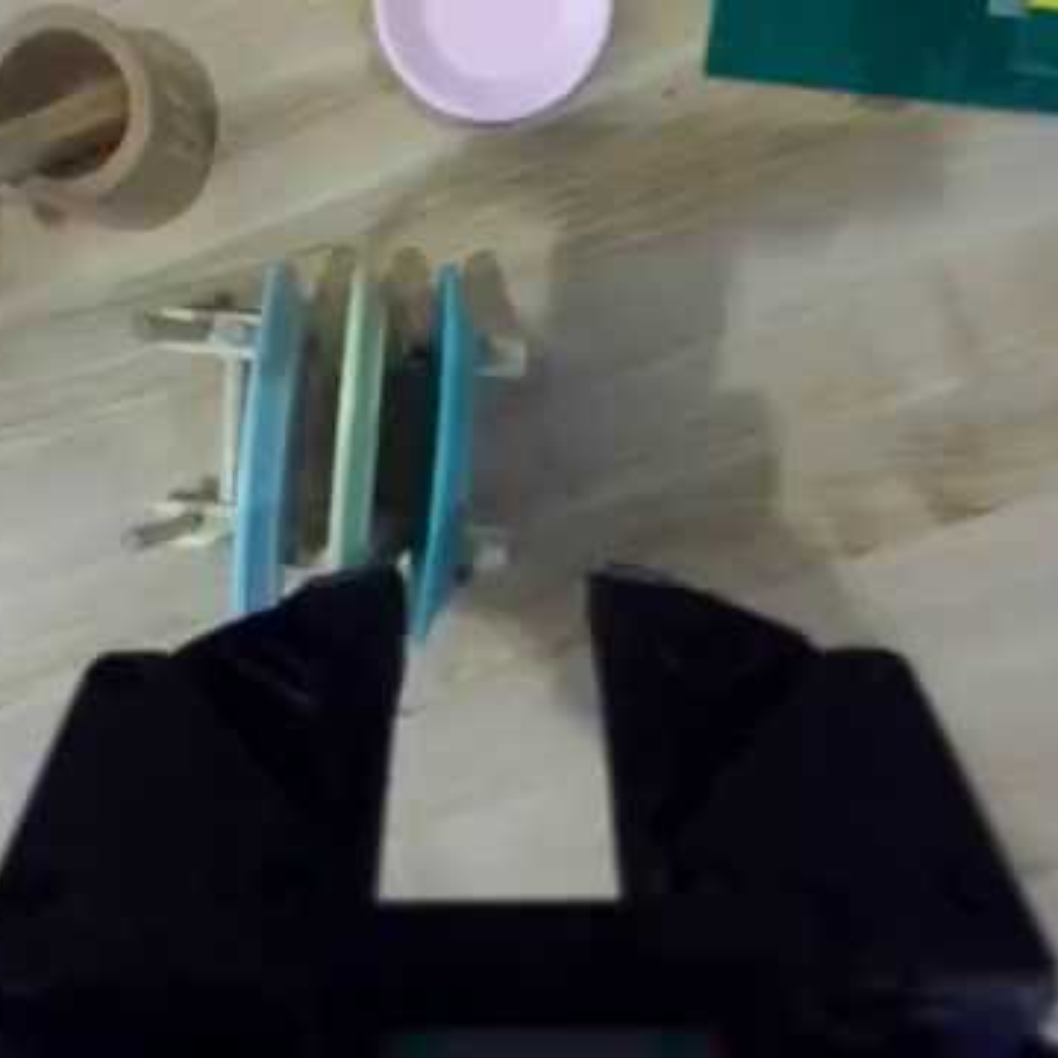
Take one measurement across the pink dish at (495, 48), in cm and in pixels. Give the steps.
True size: about 7.0 cm
Edge pixels: (389, 63), (598, 63)
Apparent size = 598 - 389 = 209 px
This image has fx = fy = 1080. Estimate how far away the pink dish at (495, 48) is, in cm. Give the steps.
Distance from the camera = focal length * true size / apparent size = 1080 * 7.0 / 209 = 36.2 cm
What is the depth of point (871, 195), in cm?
37.3
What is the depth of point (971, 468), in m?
0.382
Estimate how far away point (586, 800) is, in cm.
40.2
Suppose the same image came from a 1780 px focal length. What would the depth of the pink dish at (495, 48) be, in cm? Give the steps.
Distance from the camera = focal length * true size / apparent size = 1780 * 7.0 / 209 = 59.6 cm
